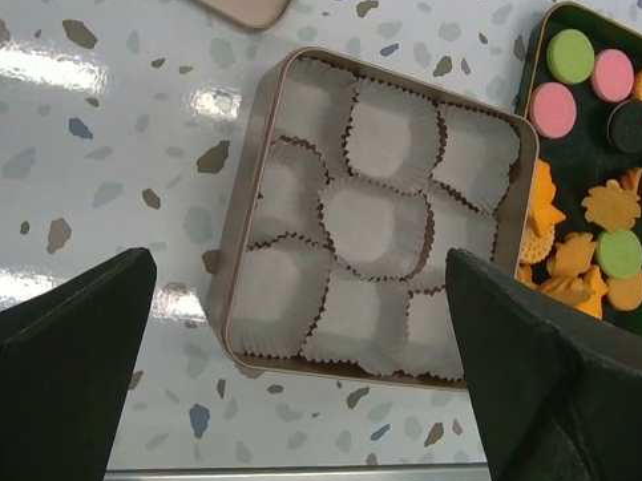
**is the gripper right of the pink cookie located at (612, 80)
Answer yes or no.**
no

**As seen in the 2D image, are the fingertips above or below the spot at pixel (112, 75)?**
below

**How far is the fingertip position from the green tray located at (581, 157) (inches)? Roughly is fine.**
around 14 inches

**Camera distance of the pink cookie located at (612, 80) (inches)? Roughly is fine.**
around 17 inches

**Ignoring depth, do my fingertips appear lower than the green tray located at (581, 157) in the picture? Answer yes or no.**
yes

